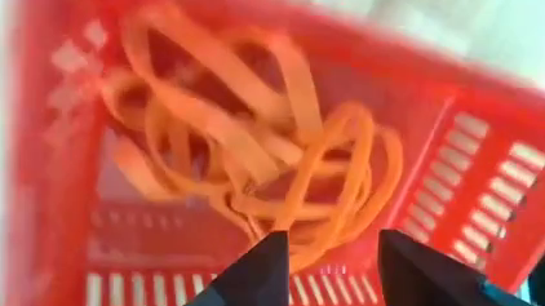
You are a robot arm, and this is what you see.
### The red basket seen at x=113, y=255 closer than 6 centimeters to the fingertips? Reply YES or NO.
NO

